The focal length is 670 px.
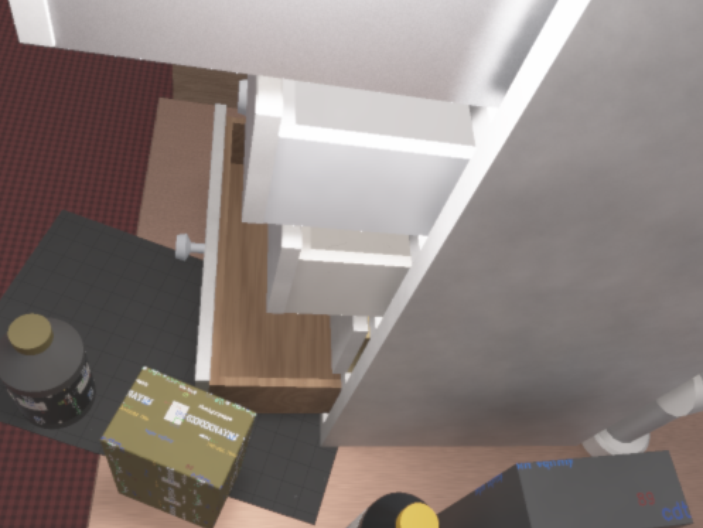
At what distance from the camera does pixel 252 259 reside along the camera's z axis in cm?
75.2

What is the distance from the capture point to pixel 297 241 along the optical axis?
0.407 m

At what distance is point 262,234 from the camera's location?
772mm

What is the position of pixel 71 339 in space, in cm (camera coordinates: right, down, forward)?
(-23.4, 6.3, 57.3)

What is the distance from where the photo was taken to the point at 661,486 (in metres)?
0.517

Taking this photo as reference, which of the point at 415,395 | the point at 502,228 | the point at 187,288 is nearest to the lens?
the point at 502,228

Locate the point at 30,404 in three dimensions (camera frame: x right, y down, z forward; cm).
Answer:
(-27.1, 11.8, 58.0)

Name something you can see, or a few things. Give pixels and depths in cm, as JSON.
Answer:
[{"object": "bottle", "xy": [45, 371], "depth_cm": 55.2}, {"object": "box", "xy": [177, 448], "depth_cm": 48.8}]

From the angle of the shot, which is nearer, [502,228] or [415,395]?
[502,228]

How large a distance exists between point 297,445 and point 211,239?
0.728 feet

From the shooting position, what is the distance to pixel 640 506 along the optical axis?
1.656ft

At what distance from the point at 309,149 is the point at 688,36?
17.3 cm

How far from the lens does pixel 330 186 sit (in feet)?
1.174

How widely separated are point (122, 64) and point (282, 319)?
5.362 ft

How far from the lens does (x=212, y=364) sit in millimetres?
606

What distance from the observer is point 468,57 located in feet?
0.935

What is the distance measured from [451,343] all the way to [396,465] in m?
0.265

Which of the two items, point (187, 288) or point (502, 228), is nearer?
point (502, 228)
